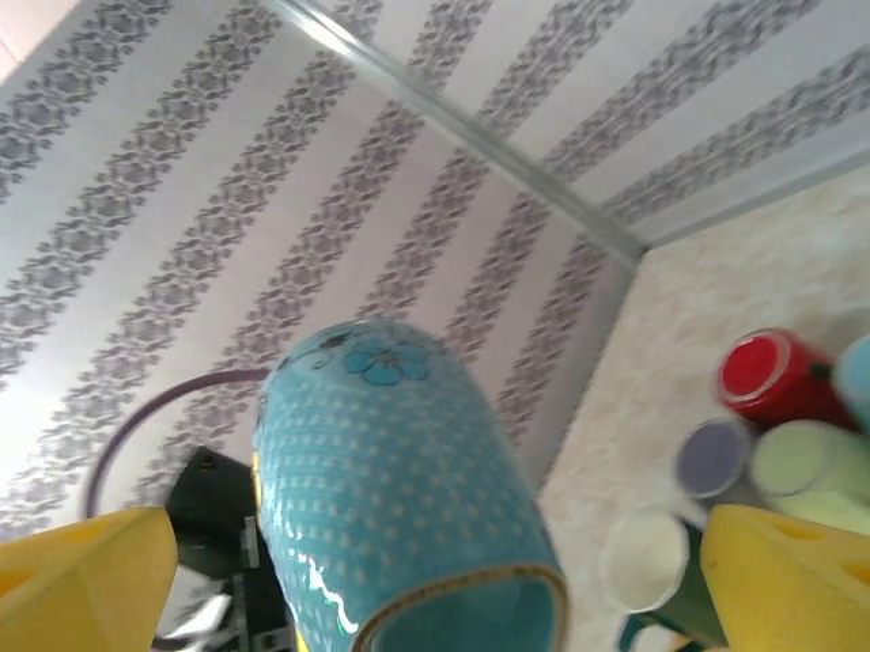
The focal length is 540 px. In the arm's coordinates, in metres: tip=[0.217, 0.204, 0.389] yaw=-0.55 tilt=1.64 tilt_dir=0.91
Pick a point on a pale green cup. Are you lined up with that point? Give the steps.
Pale green cup: at (805, 462)
Spot straight below the gripper: below the picture
Error right in the picture ≈ 0.030 m
Error up in the picture ≈ 0.223 m
Picture right, in the arm's axes = (cos(yaw), sin(yaw)) = (cos(-0.55), sin(-0.55)) = (0.853, -0.523)
Picture up, in the arm's axes = (-sin(yaw), cos(yaw)) = (0.523, 0.853)
Move = error right * picture right + error up * picture up = 0.030 * (0.853, -0.523) + 0.223 * (0.523, 0.853) = (0.142, 0.175) m
Target = tip + move = (0.217, 0.204) + (0.142, 0.175) = (0.359, 0.379) m
Distance to move = sqrt(0.142^2 + 0.175^2) = 0.225 m
Lined up (within 0.02 m)? 0.225 >= 0.02, so no
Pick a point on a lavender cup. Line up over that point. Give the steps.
Lavender cup: at (714, 457)
Spot straight below the gripper: below the picture
Error right in the picture ≈ -0.014 m
Error up in the picture ≈ 0.304 m
Picture right, in the arm's axes = (cos(yaw), sin(yaw)) = (cos(-0.55), sin(-0.55)) = (0.853, -0.523)
Picture up, in the arm's axes = (-sin(yaw), cos(yaw)) = (0.523, 0.853)
Move = error right * picture right + error up * picture up = -0.014 * (0.853, -0.523) + 0.304 * (0.523, 0.853) = (0.147, 0.267) m
Target = tip + move = (0.217, 0.204) + (0.147, 0.267) = (0.364, 0.471) m
Distance to move = sqrt(0.147^2 + 0.267^2) = 0.305 m
Lined up already (within 0.02 m)? 0.305 >= 0.02, so no
